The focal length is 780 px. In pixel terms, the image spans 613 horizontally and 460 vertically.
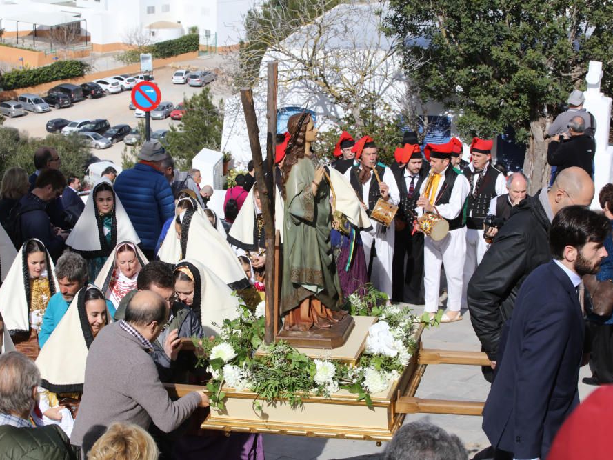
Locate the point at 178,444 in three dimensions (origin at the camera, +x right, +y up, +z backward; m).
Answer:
(-0.84, -1.41, -5.10)

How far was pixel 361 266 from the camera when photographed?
8.33 m

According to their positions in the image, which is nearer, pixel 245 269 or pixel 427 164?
pixel 245 269

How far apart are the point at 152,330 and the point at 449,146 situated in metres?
5.52

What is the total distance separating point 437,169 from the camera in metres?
8.82

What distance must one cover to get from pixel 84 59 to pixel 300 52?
51.5 m

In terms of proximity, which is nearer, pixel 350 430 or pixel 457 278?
pixel 350 430

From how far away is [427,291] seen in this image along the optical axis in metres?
9.19

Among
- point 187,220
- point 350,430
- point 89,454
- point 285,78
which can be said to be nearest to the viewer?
point 89,454

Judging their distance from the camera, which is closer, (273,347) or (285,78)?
(273,347)

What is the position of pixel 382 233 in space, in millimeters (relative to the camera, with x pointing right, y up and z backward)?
(919, -42, -9436)

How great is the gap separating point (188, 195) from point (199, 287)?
7.81ft

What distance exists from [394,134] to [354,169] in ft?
24.7

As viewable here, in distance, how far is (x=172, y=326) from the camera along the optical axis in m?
5.03

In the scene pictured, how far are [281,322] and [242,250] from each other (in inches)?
163

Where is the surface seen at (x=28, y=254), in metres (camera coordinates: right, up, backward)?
(-2.26, -0.20, -6.28)

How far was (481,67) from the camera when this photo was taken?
16.8m

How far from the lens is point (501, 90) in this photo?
16.7 metres

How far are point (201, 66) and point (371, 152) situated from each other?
183 feet

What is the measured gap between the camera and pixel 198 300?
5.56 meters

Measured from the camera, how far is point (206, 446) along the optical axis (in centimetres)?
508

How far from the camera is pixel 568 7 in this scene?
54.0 feet

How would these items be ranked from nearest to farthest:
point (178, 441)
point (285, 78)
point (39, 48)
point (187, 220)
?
point (178, 441) < point (187, 220) < point (285, 78) < point (39, 48)
